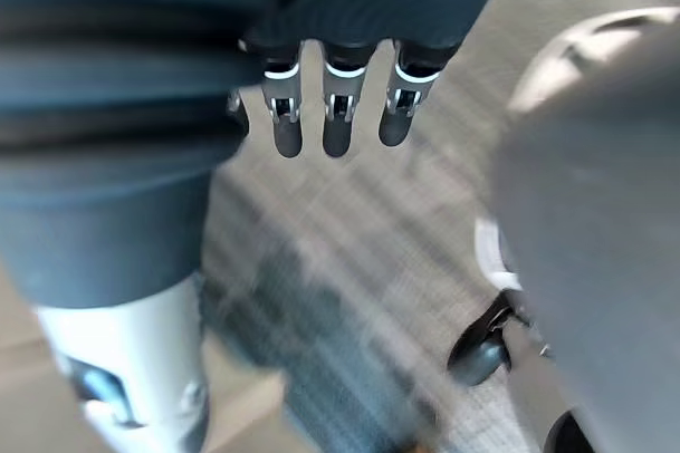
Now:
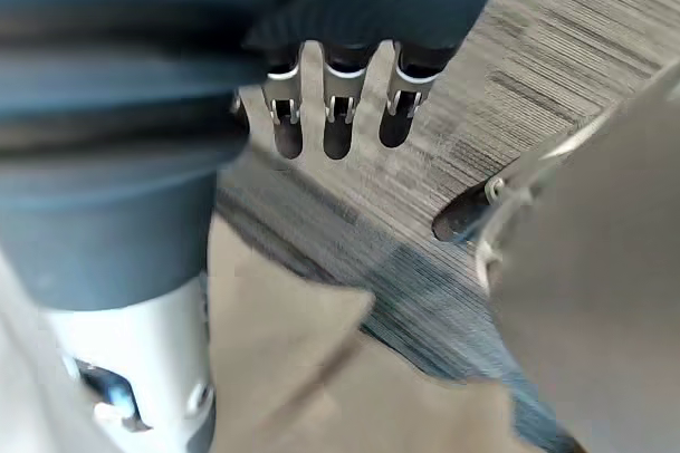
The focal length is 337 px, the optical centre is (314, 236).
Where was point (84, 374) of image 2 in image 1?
on the gripper
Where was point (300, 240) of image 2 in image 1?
hidden
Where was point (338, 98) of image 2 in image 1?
on the gripper
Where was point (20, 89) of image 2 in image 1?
on the gripper
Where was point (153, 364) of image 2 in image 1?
on the gripper
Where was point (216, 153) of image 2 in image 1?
on the gripper
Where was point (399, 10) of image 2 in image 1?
on the gripper
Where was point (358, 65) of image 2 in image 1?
on the gripper
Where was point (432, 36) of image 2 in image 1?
on the gripper
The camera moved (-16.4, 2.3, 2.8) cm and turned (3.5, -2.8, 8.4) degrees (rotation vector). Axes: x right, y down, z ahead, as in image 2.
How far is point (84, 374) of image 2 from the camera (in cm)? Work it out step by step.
Match in image 1: it moves with the camera, so can't triangulate
Depth: about 6.7 cm
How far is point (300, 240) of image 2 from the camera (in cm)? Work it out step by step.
Match in image 1: hidden, so can't triangulate
Depth: about 63.7 cm
